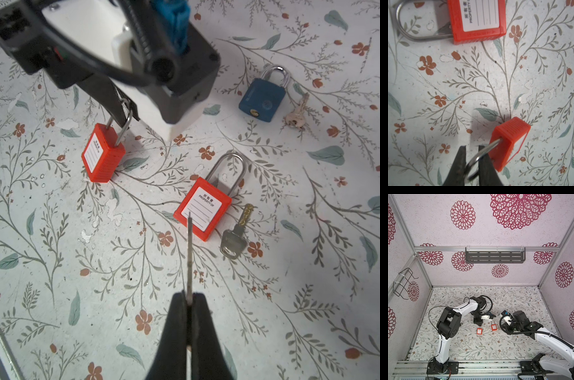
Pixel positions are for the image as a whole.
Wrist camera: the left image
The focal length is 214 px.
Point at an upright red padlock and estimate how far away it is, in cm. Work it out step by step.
Location: (102, 157)
Edges: (92, 133), (125, 148)
Apparent size = sqrt((125 - 92)**2 + (148 - 133)**2) = 36 px
True size ~ 3.7 cm
Distance = focal length * true size / apparent size = 214 * 3.7 / 36 = 22.0 cm
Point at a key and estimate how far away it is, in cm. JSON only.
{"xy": [234, 241], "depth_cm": 20.5}
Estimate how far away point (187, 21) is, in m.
0.084
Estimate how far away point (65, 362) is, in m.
0.205
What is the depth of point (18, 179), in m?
0.267
